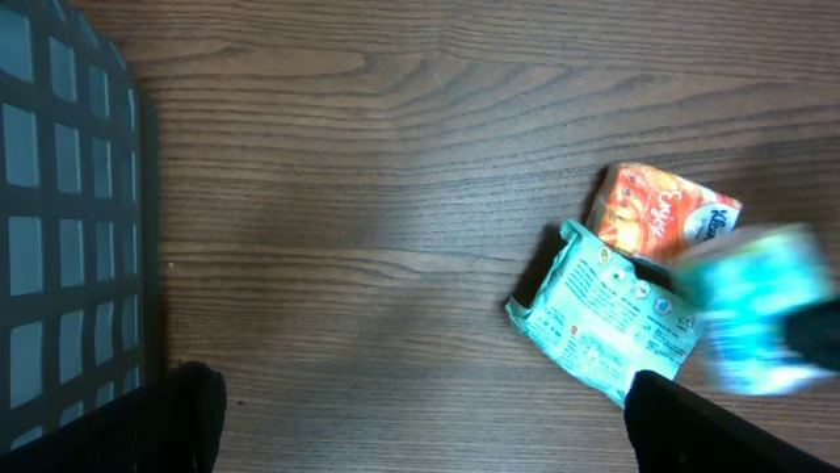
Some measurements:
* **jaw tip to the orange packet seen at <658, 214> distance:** 214 mm
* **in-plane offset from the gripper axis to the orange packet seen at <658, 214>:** right 140 mm; down 26 mm
